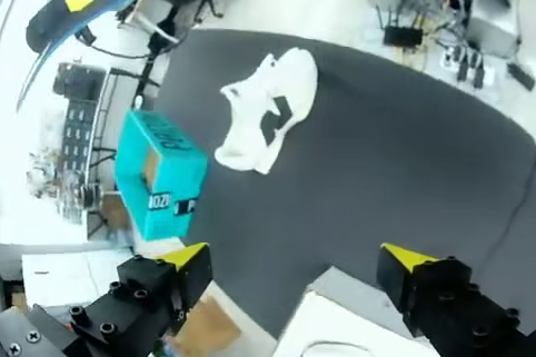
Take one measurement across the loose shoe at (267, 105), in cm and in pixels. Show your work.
Real size ≈ 25.9 cm
Edges: (261, 174), (272, 54)
Size in pixels = √((272 - 261)² + (174 - 54)²) = 121 px
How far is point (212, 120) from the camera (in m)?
0.640
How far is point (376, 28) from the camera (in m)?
1.053
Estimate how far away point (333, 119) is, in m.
0.456
